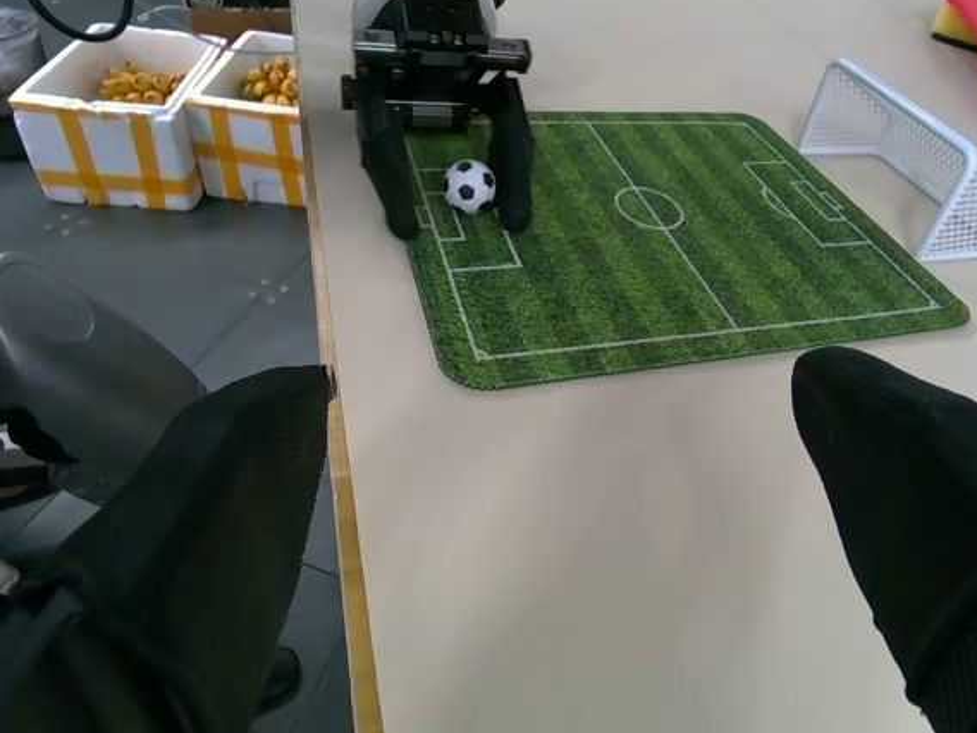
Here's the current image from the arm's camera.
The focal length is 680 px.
When the ball at 468,183 and the goal at 857,116 are slid together sideways, which edge of the ball at 468,183 makes contact, left or right?
Right.
Tracing a straight line with your finger from the goal at 857,116 toward the ball at 468,183, do you move left or right?
Left.
